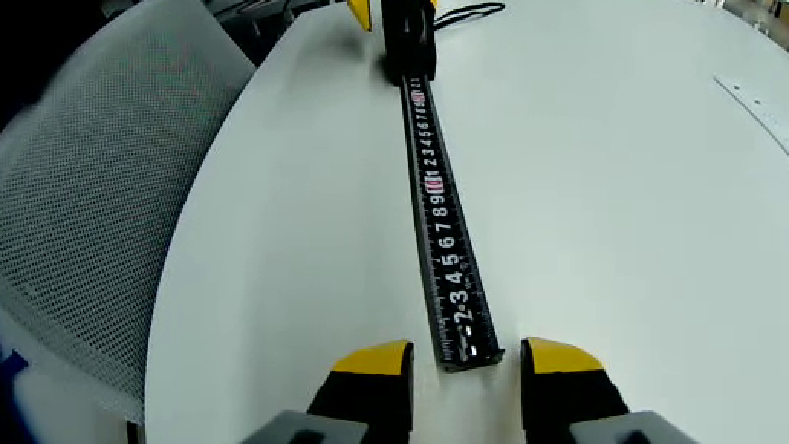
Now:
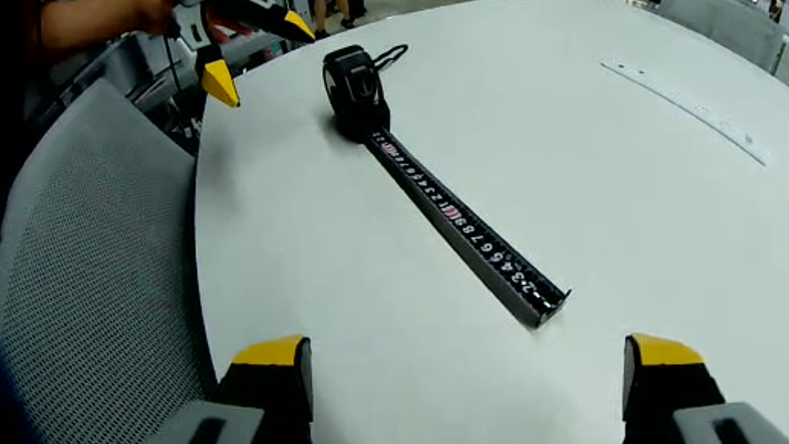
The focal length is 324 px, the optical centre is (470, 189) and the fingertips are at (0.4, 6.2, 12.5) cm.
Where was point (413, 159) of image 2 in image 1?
[434, 114]
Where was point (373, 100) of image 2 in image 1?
[420, 40]
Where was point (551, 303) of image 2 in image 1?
[477, 352]
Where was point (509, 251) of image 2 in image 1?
[468, 260]
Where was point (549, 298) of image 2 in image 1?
[479, 344]
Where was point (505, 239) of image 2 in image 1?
[471, 242]
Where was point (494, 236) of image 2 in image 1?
[463, 232]
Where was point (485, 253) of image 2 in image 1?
[439, 249]
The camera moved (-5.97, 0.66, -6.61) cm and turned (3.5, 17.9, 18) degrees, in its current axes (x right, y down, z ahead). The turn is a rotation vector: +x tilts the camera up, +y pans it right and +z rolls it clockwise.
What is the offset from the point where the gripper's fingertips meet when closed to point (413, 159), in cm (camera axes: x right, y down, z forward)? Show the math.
Same point in image 1: (434, 114)
Lens distortion: small
Corrected for the turn = (434, 114) rotated by (-3.5, -17.9, -18) degrees = (306, 161)
Shift in x = 306 − 413 = -107 px
Pixels from centre = 306 − 470 = -164 px
Depth = (focal length × move right − pixels from centre × move ahead) / shift = (324 × (-5.97) − (-164) × (-6.61)) / (-107) = (-1934.28 − 1084.04) / (-107) = -3018.32 / (-107) = 28.2 cm
Right of the camera = (x − centre x) × depth / focal length = (413 − 470) × 28.2 / 324 = -5.0 cm
Down from the camera = (y − centre y) × depth / focal length = (159 − 189) × 28.2 / 324 = -2.6 cm
From the fingertips = (right, down, depth) − fingertips = (-5.0, -2.6, 28.2) − (0.4, 6.2, 12.5) = (-5.4, -8.8, 15.7) cm
If I closed now, would that point be between the fingertips? no
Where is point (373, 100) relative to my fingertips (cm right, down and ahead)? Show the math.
Same point in image 1: (420, 40)
Lens distortion: small
Corrected for the turn = (420, 40) rotated by (-3.5, -17.9, -18) degrees = (264, 88)
Shift in x = 264 − 373 = -109 px
Pixels from centre = 264 − 470 = -206 px
Depth = (focal length × move right − pixels from centre × move ahead) / shift = (324 × (-5.97) − (-206) × (-6.61)) / (-109) = (-1934.28 − 1361.66) / (-109) = -3295.94 / (-109) = 30.2 cm
Right of the camera ≈ -9.6 cm
Down from the camera ≈ -8.8 cm
From the fingertips = (right, down, depth) − fingertips = (-9.6, -8.8, 30.2) − (0.4, 6.2, 12.5) = (-10.0, -15.0, 17.7) cm
If I closed now, would that point be between the fingertips? no
